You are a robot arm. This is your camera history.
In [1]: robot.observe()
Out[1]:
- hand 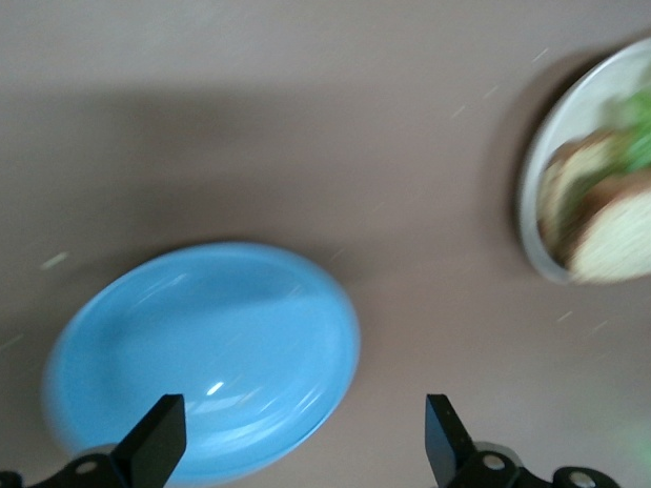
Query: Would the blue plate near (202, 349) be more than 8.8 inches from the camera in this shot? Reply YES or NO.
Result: YES.
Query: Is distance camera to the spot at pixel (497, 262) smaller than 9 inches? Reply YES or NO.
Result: NO.
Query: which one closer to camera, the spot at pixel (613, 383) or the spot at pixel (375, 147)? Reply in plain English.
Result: The spot at pixel (375, 147), by the look of it.
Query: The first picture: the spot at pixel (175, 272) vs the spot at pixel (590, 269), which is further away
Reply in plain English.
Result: It would be the spot at pixel (590, 269).
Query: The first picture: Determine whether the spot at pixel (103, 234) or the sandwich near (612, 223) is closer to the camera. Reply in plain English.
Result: the spot at pixel (103, 234)
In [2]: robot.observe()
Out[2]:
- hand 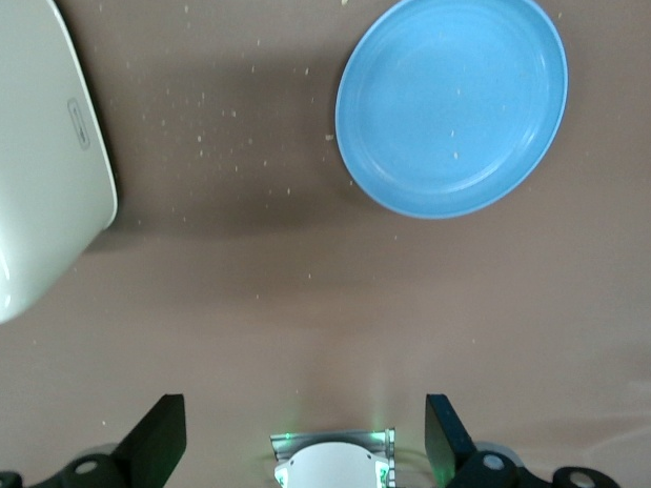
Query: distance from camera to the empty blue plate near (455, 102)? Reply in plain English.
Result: Roughly 14.3 inches from the viewpoint.
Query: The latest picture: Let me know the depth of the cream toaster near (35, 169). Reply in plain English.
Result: The depth is 10.8 inches.
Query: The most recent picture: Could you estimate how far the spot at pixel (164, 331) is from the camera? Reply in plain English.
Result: It's roughly 20.0 inches from the lens.
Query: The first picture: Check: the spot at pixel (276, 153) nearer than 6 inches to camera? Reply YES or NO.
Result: NO.
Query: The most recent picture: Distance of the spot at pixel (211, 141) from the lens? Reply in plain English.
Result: 14.9 inches or so.
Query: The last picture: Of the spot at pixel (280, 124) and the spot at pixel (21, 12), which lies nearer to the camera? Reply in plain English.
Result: The spot at pixel (21, 12) is closer.
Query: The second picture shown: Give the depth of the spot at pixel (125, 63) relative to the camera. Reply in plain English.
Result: About 13.5 inches.
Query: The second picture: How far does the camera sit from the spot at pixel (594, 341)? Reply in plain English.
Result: Looks like 21.3 inches.
